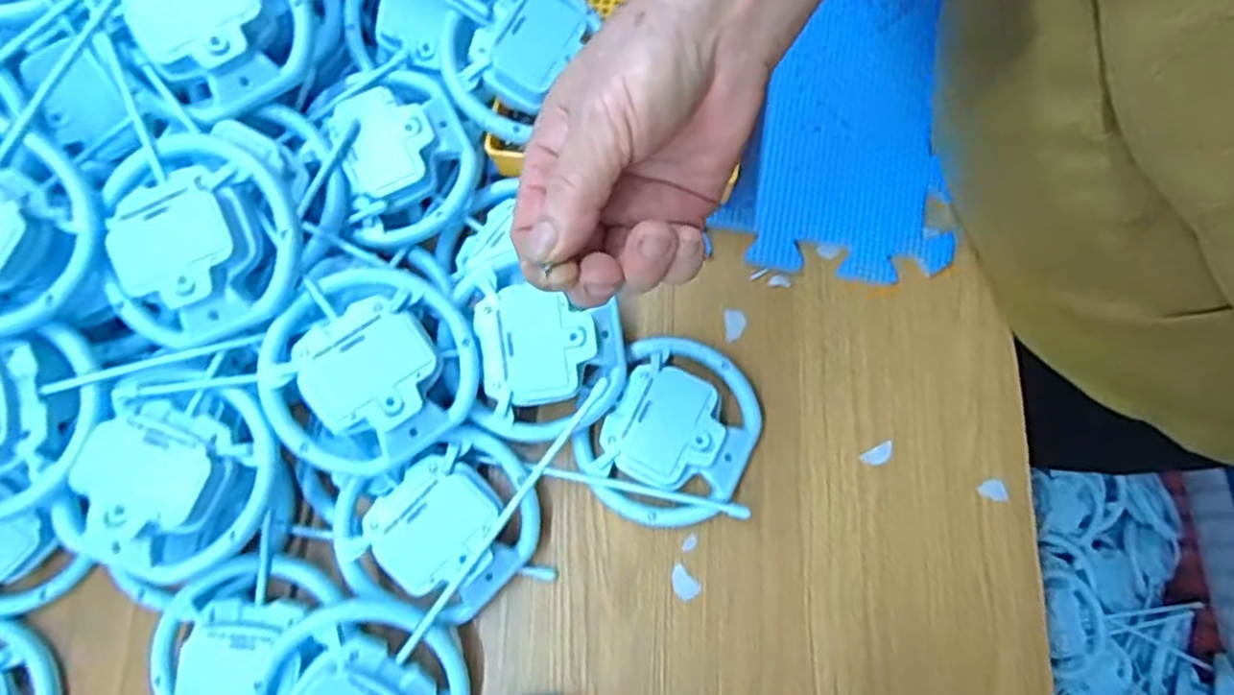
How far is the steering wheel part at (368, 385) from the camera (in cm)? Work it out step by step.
Edges: (256, 371), (480, 371)
True span ~ 11.3 cm
Apparent span = 480 - 256 = 224 px
Focal length ~ 720 px
Distance = focal length * true span / apparent span = 720 * 11.3 / 224 = 36.3 cm
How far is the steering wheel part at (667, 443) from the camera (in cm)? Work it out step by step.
Edges: (667, 335), (667, 528)
True span ~ 10.7 cm
Apparent span = 528 - 335 = 193 px
Distance = focal length * true span / apparent span = 720 * 10.7 / 193 = 39.9 cm
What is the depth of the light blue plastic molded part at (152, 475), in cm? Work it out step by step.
Edges: (54, 505), (271, 504)
True span ~ 10.5 cm
Apparent span = sqrt((271 - 54)**2 + (505 - 504)**2) = 217 px
Distance = focal length * true span / apparent span = 720 * 10.5 / 217 = 34.8 cm
